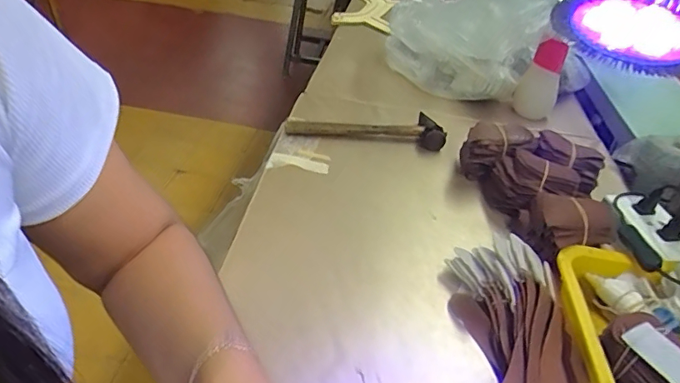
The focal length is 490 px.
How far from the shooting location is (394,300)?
51.2cm

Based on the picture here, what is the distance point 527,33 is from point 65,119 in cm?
79.7

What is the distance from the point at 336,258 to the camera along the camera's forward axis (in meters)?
0.561

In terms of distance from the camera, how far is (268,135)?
2.052 meters

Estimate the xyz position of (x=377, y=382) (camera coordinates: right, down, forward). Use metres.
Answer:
(0.033, 0.168, 0.433)

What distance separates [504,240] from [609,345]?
0.524 ft

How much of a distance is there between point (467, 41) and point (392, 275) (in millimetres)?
461

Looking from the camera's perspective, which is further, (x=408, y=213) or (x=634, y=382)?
(x=408, y=213)

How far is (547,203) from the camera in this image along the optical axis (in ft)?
1.944

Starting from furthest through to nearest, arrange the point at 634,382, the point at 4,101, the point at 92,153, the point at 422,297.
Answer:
1. the point at 422,297
2. the point at 634,382
3. the point at 92,153
4. the point at 4,101

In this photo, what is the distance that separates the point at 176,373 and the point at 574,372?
371mm

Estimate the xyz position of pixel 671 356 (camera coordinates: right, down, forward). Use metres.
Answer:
(0.269, 0.135, 0.400)

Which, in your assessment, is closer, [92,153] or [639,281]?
[92,153]

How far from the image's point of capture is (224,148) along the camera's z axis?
83.62 inches

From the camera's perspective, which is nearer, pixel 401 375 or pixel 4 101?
pixel 4 101

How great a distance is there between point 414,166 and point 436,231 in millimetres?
158

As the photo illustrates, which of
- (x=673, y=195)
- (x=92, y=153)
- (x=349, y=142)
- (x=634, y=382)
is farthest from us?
(x=349, y=142)

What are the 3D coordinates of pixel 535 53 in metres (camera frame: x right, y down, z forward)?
(0.333, -0.235, 0.839)

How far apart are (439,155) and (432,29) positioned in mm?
273

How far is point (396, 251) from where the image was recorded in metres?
0.572

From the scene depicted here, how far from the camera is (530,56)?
0.856 meters

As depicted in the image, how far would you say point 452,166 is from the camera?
2.392ft

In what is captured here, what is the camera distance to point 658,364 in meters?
0.400
